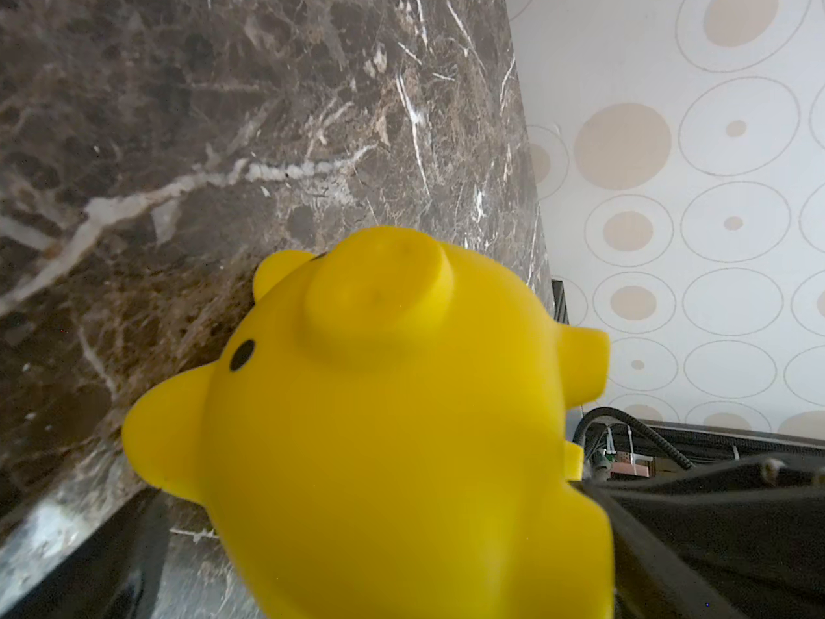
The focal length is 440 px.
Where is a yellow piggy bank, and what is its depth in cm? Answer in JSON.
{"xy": [364, 444], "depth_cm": 7.8}
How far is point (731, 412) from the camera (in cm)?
66.6
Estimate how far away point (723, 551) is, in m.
0.086
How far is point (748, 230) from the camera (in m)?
0.534
